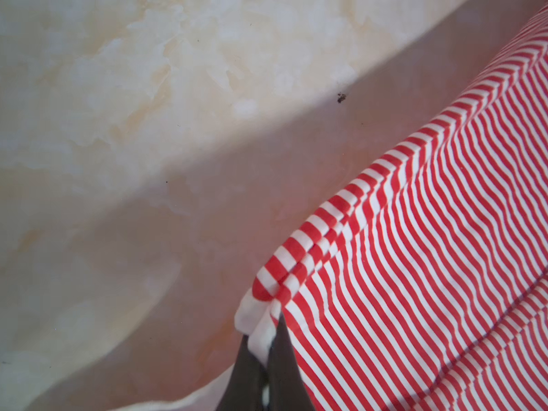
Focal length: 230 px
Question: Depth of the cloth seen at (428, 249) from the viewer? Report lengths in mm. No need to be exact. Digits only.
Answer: 181

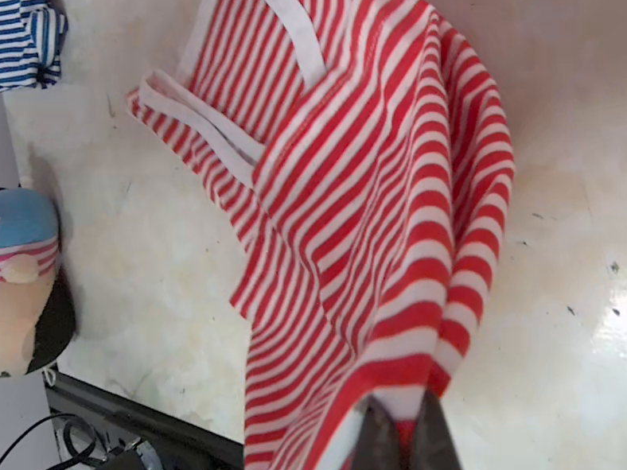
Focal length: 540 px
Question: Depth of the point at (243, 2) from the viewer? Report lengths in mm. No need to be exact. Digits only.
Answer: 298

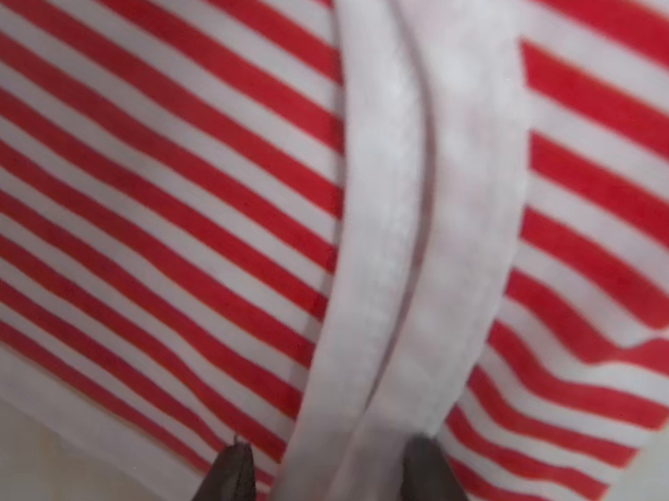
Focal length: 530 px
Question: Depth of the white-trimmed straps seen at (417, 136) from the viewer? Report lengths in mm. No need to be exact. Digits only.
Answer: 80

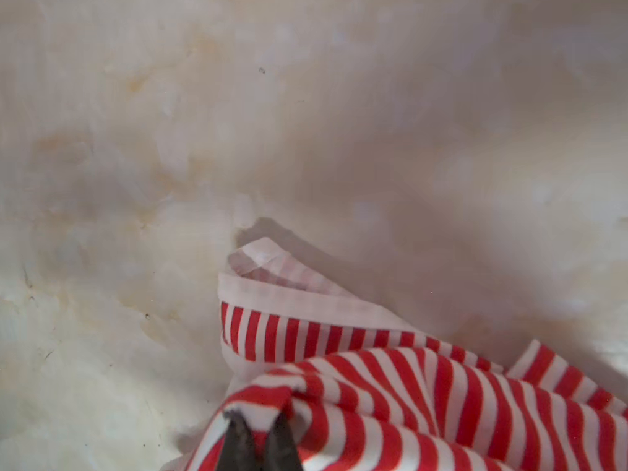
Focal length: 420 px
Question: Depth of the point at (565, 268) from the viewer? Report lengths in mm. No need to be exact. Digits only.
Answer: 155

